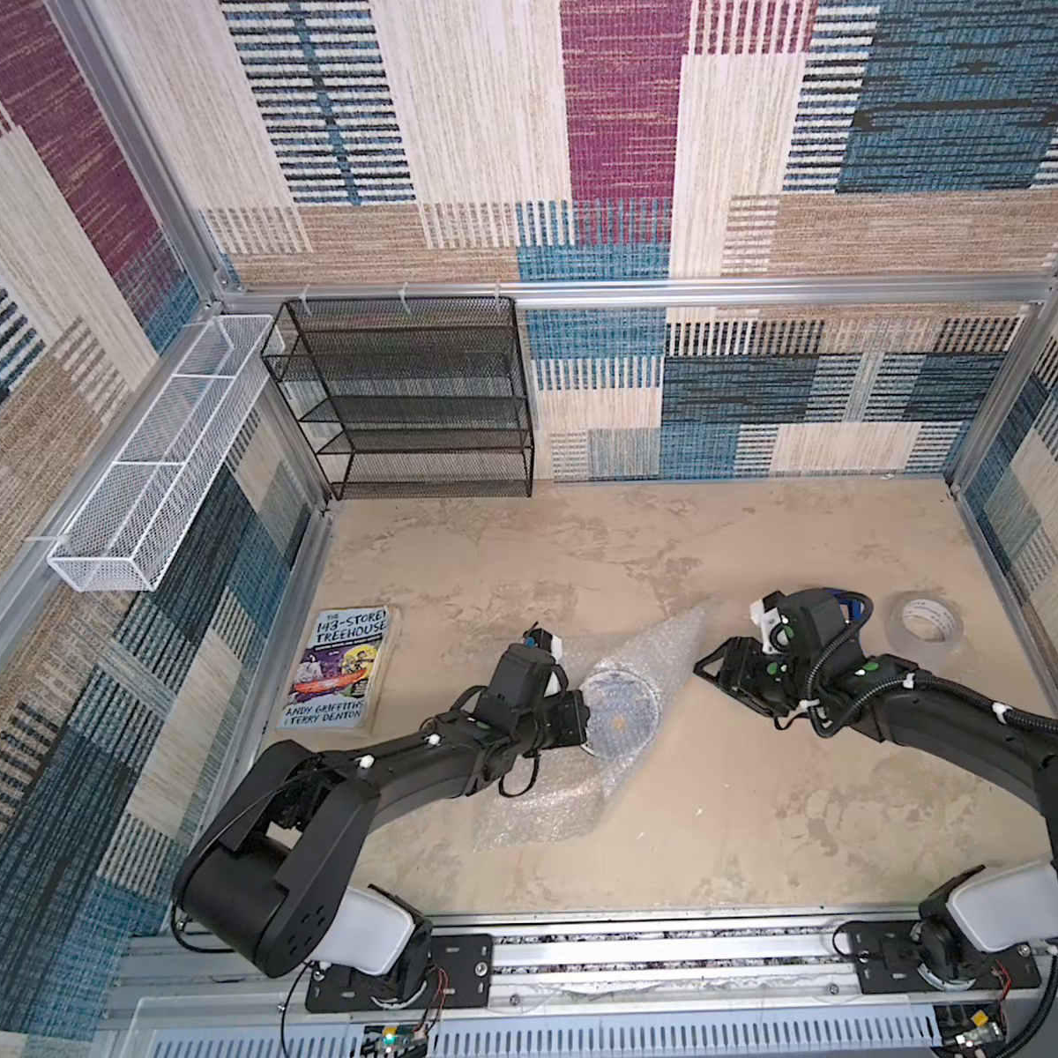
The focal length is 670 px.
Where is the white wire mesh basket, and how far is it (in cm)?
(136, 518), 72.9 cm
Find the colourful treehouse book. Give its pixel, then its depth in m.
(342, 651), 0.992 m
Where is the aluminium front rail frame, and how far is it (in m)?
(665, 987), 0.745 m
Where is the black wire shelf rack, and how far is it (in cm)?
(394, 397), 112.1 cm
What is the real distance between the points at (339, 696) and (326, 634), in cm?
11.5
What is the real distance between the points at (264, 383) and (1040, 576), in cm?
118.0
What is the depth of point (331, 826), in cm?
45.3
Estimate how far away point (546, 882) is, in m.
0.817
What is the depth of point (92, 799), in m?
0.726
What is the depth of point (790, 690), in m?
0.758
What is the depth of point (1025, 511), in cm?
108.7
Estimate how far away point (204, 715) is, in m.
0.919
